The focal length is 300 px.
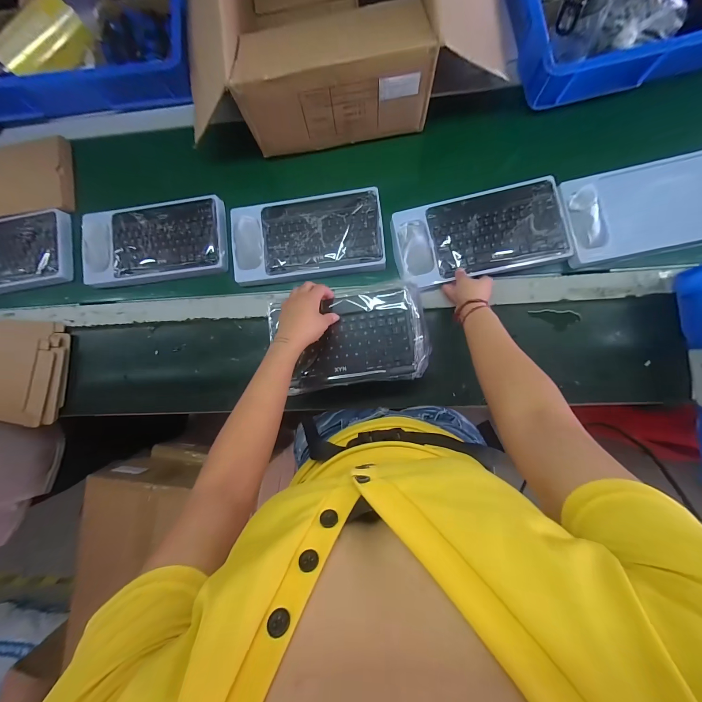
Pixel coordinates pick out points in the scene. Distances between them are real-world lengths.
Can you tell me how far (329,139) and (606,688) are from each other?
0.80 m

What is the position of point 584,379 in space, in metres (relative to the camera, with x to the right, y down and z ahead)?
(0.445, 0.053, 0.577)

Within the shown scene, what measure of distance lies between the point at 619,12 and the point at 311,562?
0.95m

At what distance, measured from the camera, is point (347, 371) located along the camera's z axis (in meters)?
0.53

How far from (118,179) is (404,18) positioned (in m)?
0.78

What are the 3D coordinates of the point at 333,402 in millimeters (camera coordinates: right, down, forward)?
(-47, 140, 817)

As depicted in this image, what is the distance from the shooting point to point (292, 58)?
1.748 ft

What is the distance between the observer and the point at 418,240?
23.87 inches

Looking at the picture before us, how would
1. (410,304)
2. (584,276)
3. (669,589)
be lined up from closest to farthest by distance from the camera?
(669,589) < (410,304) < (584,276)

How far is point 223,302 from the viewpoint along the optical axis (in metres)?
0.68

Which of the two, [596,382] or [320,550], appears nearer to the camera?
[320,550]

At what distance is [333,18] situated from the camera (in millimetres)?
591

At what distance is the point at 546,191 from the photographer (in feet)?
1.95

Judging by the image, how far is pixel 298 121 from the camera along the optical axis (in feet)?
1.94

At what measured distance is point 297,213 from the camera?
64.7cm

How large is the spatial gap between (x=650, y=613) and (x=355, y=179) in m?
0.93

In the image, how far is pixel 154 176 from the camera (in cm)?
81.5

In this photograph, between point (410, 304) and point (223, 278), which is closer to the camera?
point (410, 304)

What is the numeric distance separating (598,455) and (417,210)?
0.52 metres

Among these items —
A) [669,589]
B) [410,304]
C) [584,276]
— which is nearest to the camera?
[669,589]

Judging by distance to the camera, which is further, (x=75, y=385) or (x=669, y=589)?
(x=75, y=385)

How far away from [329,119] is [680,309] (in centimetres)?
75.9

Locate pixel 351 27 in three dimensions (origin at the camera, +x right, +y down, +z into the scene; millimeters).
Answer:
(1, -608, 568)
